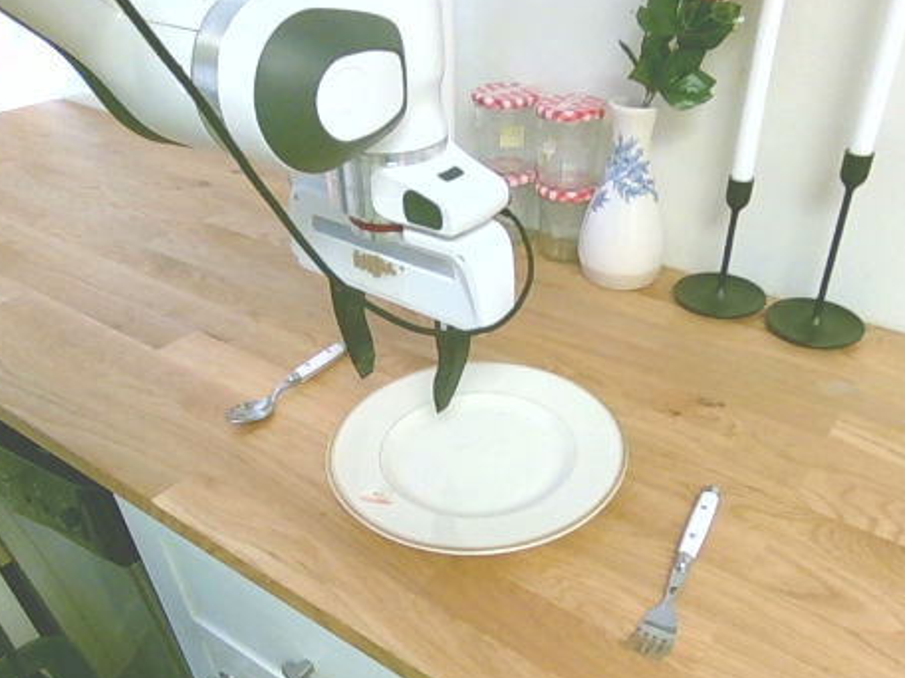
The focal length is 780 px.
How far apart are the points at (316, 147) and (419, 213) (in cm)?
10.1
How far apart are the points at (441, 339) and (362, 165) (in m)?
0.14
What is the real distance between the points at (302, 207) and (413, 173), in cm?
13.0
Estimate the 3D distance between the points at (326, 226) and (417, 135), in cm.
12.9
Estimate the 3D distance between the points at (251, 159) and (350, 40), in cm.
9.0
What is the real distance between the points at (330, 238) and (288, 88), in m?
0.21
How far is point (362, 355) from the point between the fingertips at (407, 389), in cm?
4.8
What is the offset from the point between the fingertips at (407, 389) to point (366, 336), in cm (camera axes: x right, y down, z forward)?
-3.4, -4.5, -0.9
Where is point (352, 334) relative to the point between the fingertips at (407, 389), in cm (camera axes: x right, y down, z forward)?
-4.5, -4.6, -1.3
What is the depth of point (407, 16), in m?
0.46
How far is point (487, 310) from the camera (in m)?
0.54
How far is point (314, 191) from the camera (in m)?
0.58
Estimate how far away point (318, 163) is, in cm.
43.5
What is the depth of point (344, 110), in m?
0.42
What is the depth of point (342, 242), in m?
0.60
